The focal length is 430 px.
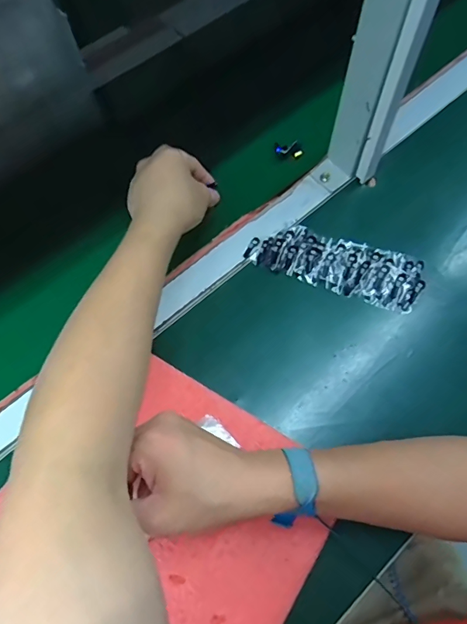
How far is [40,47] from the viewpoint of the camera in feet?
1.572

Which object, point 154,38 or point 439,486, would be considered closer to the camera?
point 439,486

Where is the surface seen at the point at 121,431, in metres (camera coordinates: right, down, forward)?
(-0.073, 0.078, 0.281)

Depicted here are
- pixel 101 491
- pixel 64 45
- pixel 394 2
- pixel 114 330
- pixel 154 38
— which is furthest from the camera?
pixel 154 38

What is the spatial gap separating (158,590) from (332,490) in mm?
155

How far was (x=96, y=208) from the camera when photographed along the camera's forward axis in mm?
842

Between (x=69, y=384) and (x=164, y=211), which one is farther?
(x=164, y=211)

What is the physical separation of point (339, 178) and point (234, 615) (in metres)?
0.462

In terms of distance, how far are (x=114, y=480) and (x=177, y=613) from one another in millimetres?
169

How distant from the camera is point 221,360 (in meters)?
0.455

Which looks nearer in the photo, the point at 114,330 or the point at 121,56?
the point at 114,330

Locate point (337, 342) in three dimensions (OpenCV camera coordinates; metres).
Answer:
(0.108, 0.032, 0.447)

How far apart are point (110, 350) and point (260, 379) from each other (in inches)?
7.44

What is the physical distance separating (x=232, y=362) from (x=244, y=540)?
16.9cm

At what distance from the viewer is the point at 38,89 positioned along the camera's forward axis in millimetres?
507

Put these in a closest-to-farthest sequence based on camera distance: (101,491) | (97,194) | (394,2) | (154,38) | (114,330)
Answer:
1. (101,491)
2. (114,330)
3. (394,2)
4. (154,38)
5. (97,194)

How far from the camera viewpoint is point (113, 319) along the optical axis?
0.995 feet

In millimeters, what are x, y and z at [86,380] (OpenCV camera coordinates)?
(-90, 42, 265)

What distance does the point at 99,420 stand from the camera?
264 mm

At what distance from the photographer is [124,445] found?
0.917 ft

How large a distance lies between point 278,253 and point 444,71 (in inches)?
20.10

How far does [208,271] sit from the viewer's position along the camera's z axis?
0.482 meters

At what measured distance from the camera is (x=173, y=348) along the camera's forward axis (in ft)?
1.515
